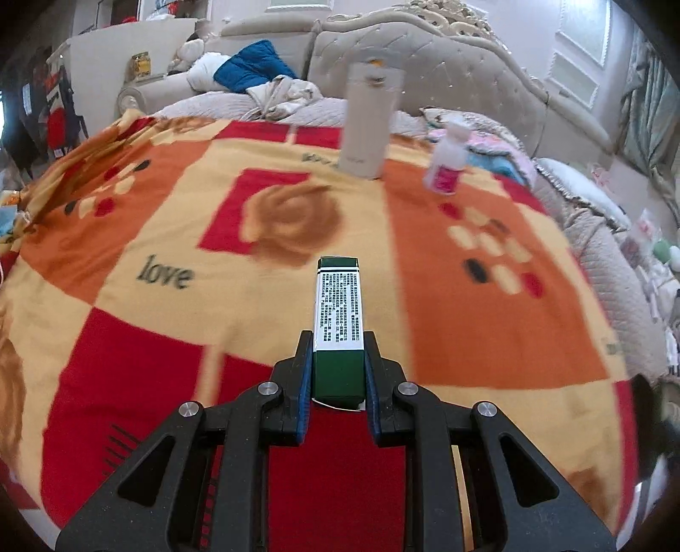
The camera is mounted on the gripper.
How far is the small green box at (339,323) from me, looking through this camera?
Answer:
11.2 centimeters
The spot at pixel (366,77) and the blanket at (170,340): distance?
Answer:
31.1 centimeters
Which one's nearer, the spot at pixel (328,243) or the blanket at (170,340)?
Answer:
the blanket at (170,340)
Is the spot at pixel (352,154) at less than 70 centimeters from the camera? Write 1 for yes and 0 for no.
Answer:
1
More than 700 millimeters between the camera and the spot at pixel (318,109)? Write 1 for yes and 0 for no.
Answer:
1
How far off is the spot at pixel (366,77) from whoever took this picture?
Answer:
22.6 centimeters
